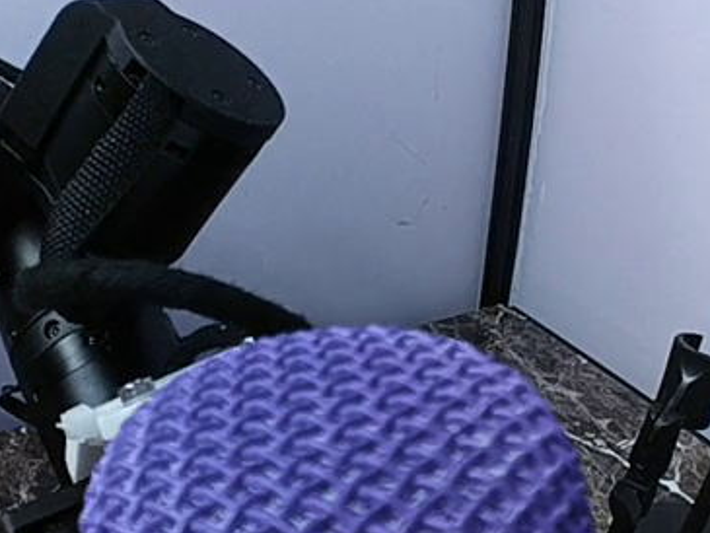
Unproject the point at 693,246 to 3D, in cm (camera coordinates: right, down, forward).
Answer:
(34.2, -2.5, 61.6)

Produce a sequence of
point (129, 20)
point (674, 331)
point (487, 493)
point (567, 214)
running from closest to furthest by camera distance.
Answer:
point (487, 493) < point (129, 20) < point (674, 331) < point (567, 214)

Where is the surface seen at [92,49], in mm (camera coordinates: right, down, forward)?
(-72, -61, 169)

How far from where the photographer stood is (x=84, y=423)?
0.165m

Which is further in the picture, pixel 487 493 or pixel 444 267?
pixel 444 267

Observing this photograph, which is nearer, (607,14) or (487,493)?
(487,493)

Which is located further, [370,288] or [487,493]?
[370,288]

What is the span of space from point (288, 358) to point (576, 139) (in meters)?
0.742

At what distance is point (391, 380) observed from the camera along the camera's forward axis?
6.1 cm

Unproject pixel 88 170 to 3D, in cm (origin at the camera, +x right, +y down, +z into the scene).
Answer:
(-7.2, -2.7, 17.1)

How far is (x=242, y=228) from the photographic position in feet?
2.295

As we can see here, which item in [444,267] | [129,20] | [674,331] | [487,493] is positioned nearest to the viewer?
[487,493]

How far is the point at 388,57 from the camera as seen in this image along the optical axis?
0.705 meters

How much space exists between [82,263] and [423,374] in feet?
0.472

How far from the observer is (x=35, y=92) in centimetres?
18.0

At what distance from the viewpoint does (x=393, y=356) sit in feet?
0.212

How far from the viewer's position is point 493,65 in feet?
2.548

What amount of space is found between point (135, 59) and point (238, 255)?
21.80 inches

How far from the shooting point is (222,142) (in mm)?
172

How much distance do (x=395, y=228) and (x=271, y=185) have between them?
0.575ft

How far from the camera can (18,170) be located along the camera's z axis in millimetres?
193

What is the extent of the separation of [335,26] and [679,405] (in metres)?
0.505

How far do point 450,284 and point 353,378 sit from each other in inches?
32.48
